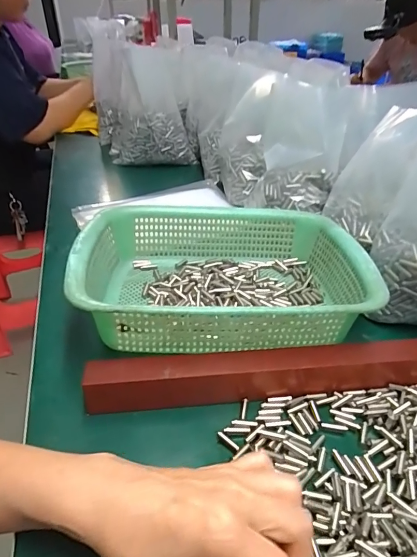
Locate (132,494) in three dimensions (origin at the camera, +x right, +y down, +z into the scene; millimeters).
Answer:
(-41, 117, 213)

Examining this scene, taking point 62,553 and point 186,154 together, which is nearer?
point 62,553

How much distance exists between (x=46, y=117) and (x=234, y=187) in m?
0.636

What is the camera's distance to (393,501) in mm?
263

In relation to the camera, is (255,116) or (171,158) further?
(171,158)

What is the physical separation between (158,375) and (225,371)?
55mm

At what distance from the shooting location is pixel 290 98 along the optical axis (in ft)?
1.986

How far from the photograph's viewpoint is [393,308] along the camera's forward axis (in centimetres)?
41.4

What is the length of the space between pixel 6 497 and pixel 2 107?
1016 millimetres

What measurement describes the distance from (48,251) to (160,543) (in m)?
0.436

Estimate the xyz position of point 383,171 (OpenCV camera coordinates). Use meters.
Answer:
(0.205, -0.125, 0.446)

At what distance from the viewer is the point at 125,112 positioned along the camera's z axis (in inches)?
33.15

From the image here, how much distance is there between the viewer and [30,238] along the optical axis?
121.9 centimetres

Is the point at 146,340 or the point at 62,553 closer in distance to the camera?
the point at 62,553

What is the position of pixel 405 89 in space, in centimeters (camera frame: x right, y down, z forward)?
(25.9, -24.6, 49.8)

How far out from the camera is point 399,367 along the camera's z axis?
35.9 cm

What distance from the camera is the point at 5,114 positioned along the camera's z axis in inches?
39.17

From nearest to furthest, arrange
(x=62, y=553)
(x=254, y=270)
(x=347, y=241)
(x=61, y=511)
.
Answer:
(x=61, y=511) → (x=62, y=553) → (x=347, y=241) → (x=254, y=270)

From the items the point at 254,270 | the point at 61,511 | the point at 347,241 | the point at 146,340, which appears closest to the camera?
the point at 61,511

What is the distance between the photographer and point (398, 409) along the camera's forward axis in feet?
1.047

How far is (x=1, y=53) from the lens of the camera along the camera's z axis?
3.009ft

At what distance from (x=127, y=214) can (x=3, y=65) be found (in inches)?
28.09

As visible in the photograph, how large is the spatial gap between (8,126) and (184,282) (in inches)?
32.77
